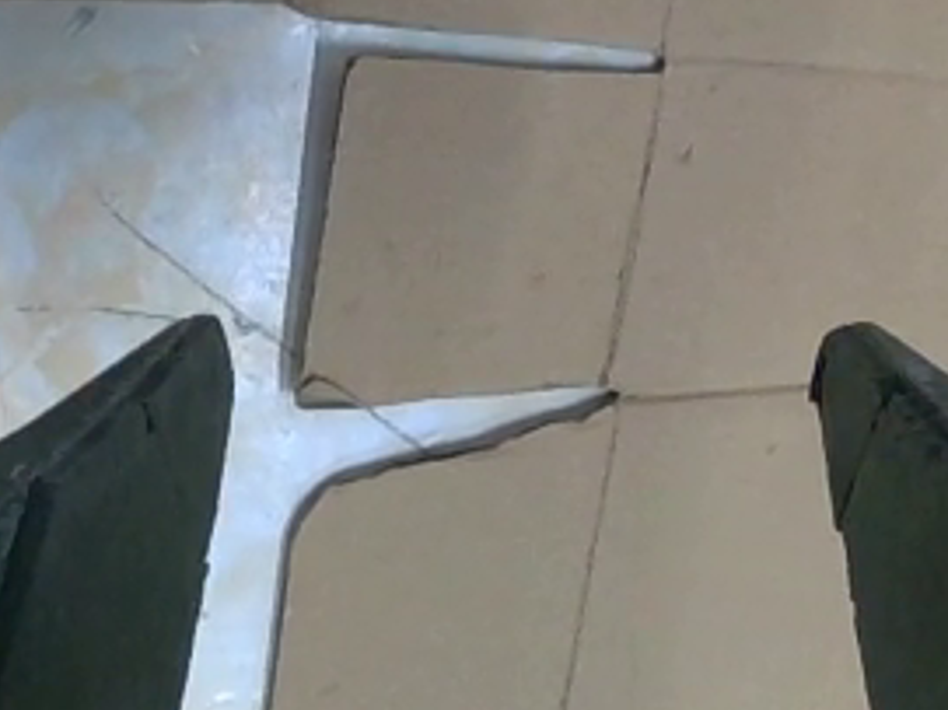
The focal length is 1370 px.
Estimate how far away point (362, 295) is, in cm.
20.7
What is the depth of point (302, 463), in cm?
21.0
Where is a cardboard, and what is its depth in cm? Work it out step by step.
Location: (480, 183)
Edges: (454, 391), (504, 73)
Span in pixels = √((504 − 454)² + (391 − 73)²) = 322 px
Real span ≈ 5.2 cm
Distance = focal length × real span / span in pixels = 1370 × 5.2 / 322 = 22.1 cm
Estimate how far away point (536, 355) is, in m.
0.227
